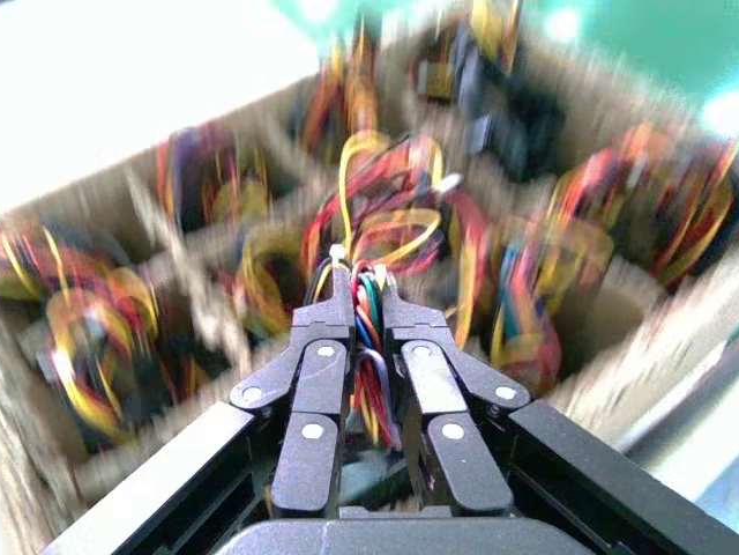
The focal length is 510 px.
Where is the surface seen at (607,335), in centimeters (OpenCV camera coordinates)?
(12.9, 3.2, 28.5)

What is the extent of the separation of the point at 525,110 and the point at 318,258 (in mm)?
186

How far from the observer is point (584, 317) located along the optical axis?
0.965 ft

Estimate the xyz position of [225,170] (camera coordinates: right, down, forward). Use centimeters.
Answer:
(-8.2, -6.1, 28.3)

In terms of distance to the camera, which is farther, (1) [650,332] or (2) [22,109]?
(2) [22,109]

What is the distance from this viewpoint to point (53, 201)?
0.27 m

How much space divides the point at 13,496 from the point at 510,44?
0.37 meters

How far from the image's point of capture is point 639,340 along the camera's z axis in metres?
0.23

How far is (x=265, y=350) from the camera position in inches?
9.74

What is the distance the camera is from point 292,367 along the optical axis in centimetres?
10.6

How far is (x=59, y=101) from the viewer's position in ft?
2.12

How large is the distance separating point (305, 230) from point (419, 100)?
126mm

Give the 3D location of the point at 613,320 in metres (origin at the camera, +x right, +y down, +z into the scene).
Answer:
(0.130, 0.023, 0.279)

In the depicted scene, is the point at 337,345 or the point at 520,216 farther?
the point at 520,216

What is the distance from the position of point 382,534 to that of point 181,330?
0.768 ft

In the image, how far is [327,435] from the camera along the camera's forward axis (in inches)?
3.36

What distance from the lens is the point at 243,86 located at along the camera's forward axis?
0.67 metres

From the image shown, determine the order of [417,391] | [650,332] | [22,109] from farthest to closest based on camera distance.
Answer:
[22,109] → [650,332] → [417,391]

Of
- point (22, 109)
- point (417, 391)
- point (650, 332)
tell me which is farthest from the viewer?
point (22, 109)

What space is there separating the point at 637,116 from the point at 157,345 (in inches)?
12.52

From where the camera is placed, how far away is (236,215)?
28.4 centimetres

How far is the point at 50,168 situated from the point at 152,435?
0.52 meters
